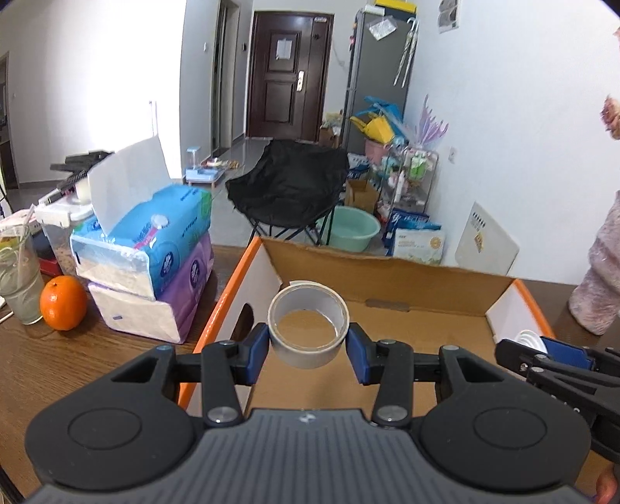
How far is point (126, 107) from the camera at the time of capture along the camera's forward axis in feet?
6.418

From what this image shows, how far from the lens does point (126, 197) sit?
216 millimetres

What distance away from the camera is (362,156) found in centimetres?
259.6

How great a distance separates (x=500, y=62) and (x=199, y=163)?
8.546ft

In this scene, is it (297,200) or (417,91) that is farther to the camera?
(417,91)

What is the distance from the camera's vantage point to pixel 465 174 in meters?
1.330

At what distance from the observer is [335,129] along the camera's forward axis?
3.595 meters

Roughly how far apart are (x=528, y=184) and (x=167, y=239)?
45.46 inches

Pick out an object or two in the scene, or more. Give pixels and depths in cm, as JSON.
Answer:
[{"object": "table", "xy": [97, 365], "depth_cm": 22.2}, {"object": "orange", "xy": [63, 302], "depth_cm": 22.6}, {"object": "tissue packs", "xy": [155, 248], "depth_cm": 21.3}, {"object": "box", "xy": [388, 271], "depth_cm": 31.7}, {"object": "tape roll", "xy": [309, 330], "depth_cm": 30.2}]

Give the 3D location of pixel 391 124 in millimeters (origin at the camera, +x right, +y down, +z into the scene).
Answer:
(661, -1075, 2079)

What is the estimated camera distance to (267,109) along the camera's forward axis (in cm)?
397.7

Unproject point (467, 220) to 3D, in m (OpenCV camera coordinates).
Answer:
(0.798, -0.195, 1.297)

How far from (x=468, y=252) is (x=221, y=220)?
62.93 inches

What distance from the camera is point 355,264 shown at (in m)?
0.318

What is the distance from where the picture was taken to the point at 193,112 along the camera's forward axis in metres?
2.349

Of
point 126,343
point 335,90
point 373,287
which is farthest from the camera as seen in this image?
point 335,90

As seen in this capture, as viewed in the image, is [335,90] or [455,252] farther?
[335,90]

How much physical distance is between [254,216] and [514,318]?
1172mm
